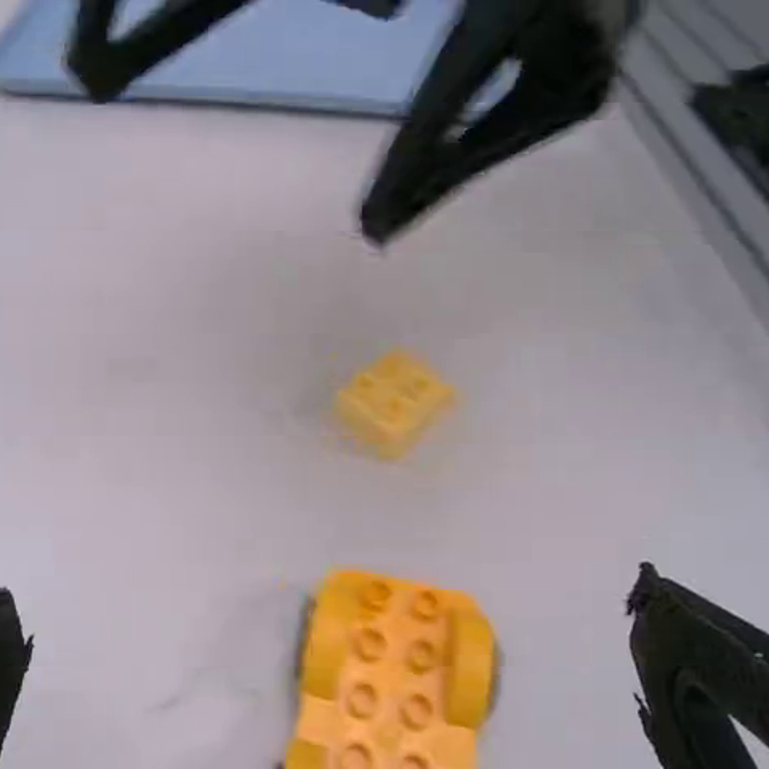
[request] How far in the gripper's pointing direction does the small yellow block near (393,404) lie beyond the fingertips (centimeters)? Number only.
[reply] 15.9
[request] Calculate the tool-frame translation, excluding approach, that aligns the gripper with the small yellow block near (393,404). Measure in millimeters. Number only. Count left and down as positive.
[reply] (-28, 46)
